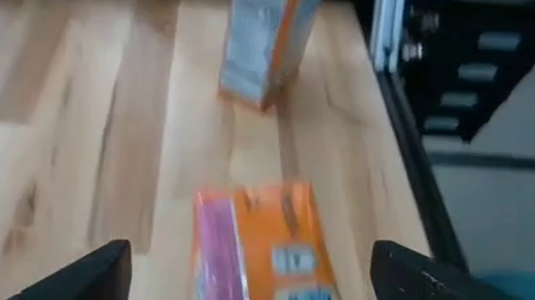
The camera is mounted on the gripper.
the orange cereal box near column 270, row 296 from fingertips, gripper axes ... 0.005m right, then 0.020m down, then 0.014m forward
